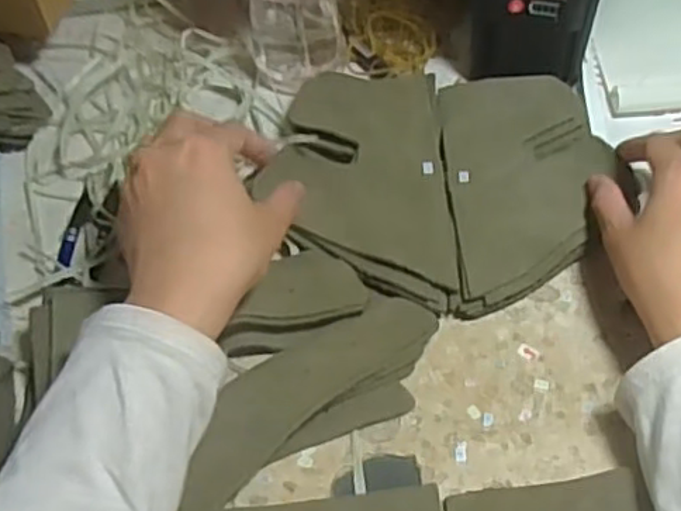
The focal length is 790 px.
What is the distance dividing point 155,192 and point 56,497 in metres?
0.14

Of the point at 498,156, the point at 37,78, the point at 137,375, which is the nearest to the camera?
the point at 137,375

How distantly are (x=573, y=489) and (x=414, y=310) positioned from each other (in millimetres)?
121

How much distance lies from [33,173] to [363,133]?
0.636 feet

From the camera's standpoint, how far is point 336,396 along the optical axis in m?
0.40

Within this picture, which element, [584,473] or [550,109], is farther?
[550,109]

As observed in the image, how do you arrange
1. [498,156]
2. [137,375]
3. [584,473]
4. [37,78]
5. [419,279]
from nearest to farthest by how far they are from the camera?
[137,375] < [584,473] < [419,279] < [498,156] < [37,78]

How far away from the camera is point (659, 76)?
1.692ft

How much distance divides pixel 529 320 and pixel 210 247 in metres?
0.17

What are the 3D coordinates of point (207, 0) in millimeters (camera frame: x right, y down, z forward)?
(-87, -175, 587)

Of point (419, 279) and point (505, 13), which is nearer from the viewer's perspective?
point (419, 279)

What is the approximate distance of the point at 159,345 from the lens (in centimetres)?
34.0

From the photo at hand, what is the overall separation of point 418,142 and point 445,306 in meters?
0.11

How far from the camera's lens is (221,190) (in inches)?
15.00

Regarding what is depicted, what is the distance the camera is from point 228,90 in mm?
543

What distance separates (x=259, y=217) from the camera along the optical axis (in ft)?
1.27

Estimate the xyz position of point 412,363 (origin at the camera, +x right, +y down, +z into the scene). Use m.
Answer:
(0.039, 0.057, 0.414)

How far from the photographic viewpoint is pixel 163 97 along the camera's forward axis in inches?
20.89

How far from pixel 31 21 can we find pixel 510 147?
0.967 ft

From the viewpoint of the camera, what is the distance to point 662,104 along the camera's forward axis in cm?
50.4

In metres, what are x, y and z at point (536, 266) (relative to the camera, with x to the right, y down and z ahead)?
(0.108, 0.006, 0.425)

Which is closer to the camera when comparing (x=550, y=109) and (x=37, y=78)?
(x=550, y=109)

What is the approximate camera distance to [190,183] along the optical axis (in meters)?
0.38
